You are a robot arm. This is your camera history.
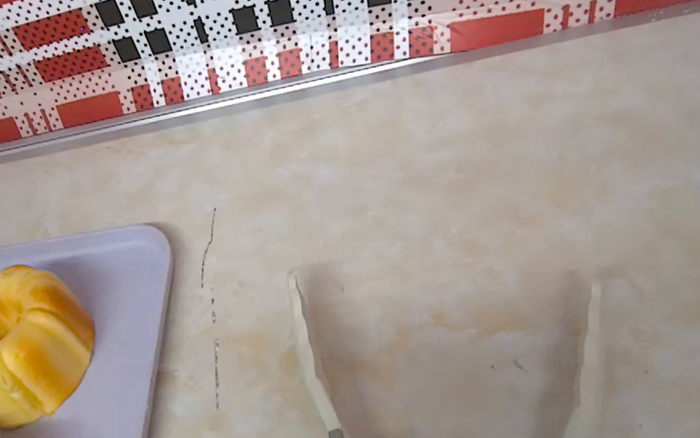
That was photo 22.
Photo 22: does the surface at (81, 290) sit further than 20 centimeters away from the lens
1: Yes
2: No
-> 1
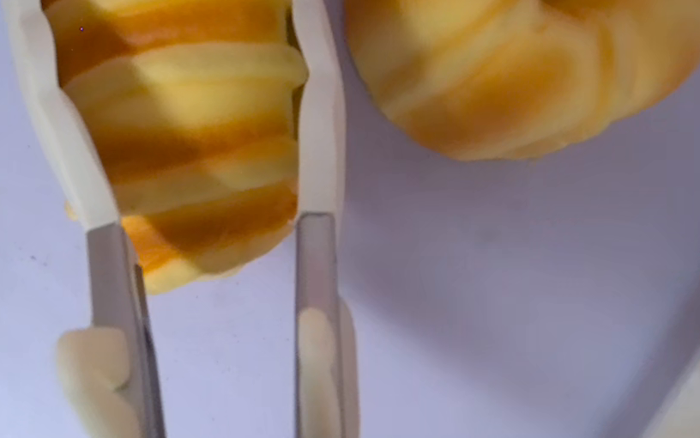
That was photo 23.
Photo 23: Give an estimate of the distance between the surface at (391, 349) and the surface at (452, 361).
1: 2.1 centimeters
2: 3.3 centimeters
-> 1
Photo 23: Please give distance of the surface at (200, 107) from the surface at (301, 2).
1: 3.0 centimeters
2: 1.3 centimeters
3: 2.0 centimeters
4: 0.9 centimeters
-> 1
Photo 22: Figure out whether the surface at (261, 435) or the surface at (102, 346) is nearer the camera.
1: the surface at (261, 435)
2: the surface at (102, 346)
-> 1
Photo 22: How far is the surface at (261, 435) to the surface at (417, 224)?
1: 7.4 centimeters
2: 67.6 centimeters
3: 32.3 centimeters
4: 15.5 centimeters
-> 4
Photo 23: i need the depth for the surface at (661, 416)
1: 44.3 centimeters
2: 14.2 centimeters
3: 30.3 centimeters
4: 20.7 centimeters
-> 4
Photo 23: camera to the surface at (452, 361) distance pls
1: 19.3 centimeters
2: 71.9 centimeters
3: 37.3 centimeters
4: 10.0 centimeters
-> 1
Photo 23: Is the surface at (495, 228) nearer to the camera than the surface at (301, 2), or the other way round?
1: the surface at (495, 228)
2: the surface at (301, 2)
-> 2
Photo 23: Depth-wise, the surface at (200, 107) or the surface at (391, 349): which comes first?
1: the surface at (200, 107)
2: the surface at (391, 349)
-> 1
